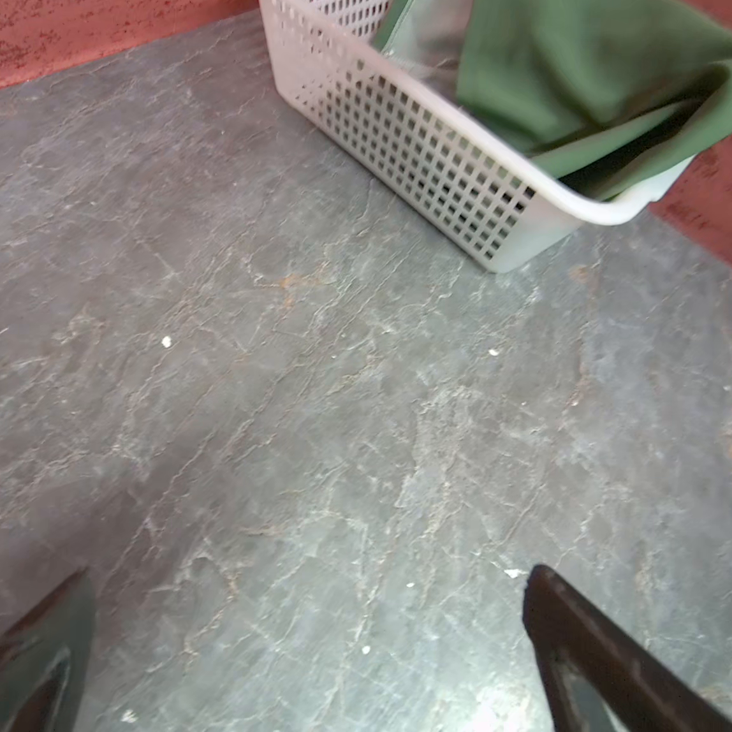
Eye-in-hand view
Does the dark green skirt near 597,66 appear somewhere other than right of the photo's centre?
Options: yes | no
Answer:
no
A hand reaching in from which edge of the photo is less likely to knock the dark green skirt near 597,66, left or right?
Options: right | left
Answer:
left
